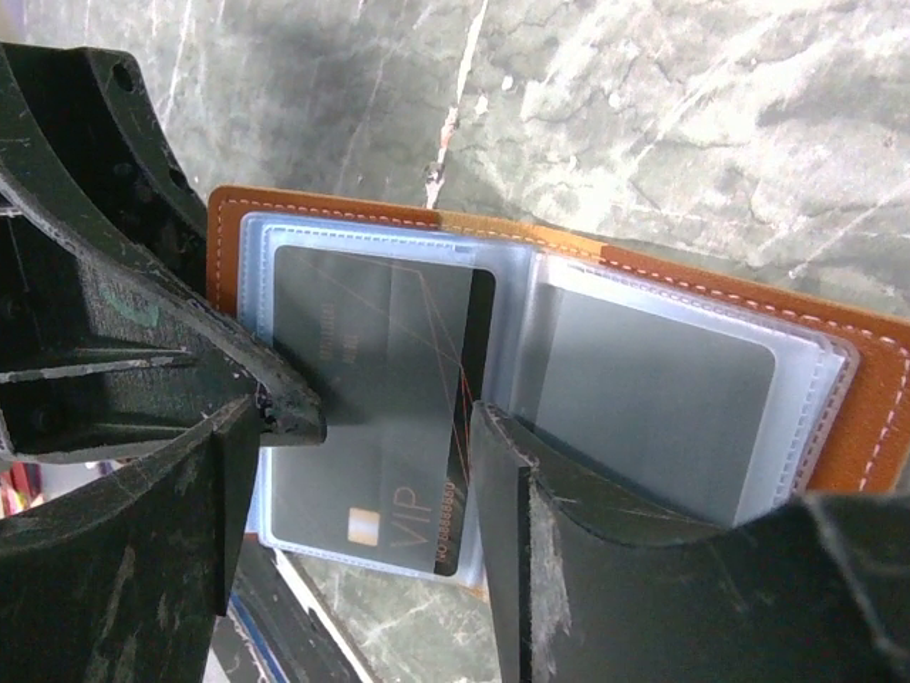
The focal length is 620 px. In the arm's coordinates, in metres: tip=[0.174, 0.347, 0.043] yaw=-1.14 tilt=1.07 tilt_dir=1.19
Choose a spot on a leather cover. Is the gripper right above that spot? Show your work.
Leather cover: at (902, 349)
Spot straight below the gripper: (465, 392)
Gap right in the picture ≈ 0.094 m
Gap up in the picture ≈ 0.026 m
Picture right, in the arm's axes = (cos(yaw), sin(yaw)) = (cos(-1.14), sin(-1.14)) = (0.418, -0.909)
Picture up, in the arm's axes = (-sin(yaw), cos(yaw)) = (0.909, 0.418)
Move = gap right × picture right + gap up × picture up = 0.094 × (0.418, -0.909) + 0.026 × (0.909, 0.418) = (0.063, -0.075) m
Goal = tip + move = (0.174, 0.347) + (0.063, -0.075) = (0.237, 0.272) m
Distance to move = √(0.063² + (-0.075)²) = 0.098 m
Lined up (within 0.02 m)? 0.098 ≥ 0.02, so no
